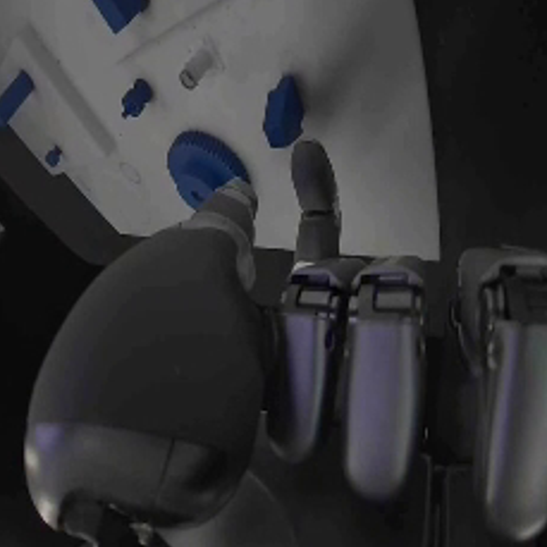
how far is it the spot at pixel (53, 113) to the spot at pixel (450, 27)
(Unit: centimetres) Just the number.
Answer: 28.7
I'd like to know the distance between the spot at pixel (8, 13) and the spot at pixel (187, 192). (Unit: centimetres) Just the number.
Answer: 18.8
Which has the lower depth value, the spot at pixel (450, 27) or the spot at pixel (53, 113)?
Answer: spot at pixel (450, 27)
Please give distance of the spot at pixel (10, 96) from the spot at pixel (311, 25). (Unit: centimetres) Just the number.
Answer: 23.1
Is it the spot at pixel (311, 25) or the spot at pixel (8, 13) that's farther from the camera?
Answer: spot at pixel (8, 13)
